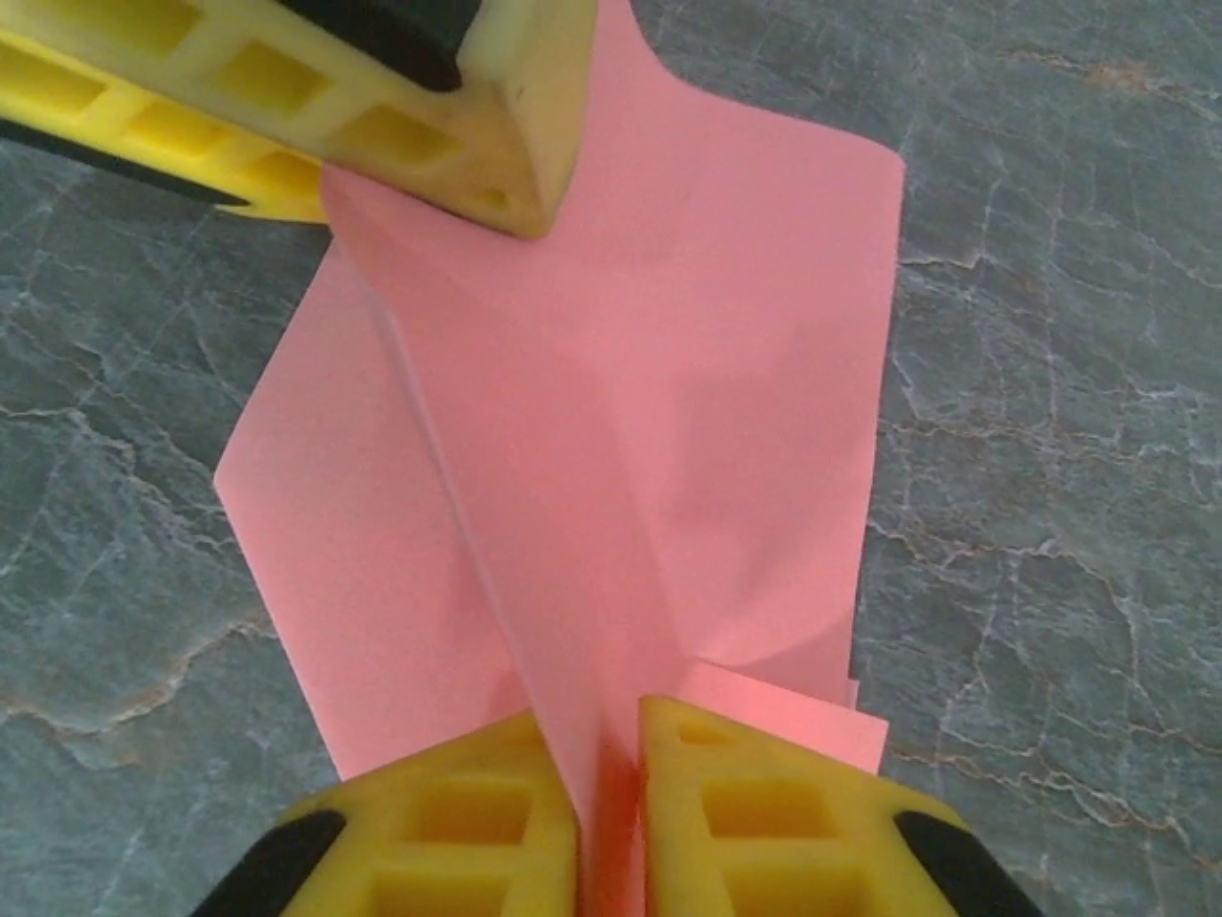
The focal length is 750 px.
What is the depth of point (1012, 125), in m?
0.164
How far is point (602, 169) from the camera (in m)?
0.139
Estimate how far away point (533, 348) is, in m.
0.123
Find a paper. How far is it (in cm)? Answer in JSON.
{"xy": [554, 476], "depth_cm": 11.6}
